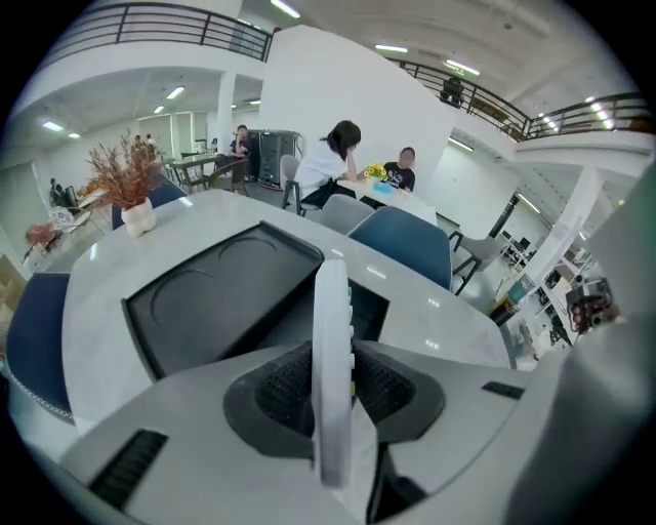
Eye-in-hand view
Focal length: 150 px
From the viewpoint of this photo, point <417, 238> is fifty-one centimetres away.
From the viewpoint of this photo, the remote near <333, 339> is nine centimetres away.
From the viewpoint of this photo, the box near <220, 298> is fifteen centimetres away.
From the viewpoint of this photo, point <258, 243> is twenty-three centimetres away.
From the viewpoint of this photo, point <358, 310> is twenty-four centimetres away.
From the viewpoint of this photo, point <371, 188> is one hundred seven centimetres away.
